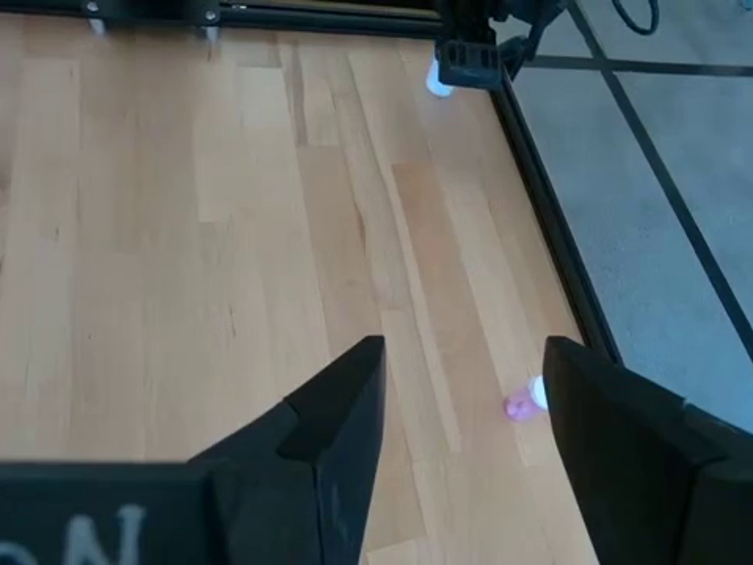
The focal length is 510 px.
| end effector centering move for the small pink bottle (cm; count right and up as positive) | (+8.8, -19.7) |
| remaining stroke from the fingertips to the small pink bottle (cm) | 27.1 |
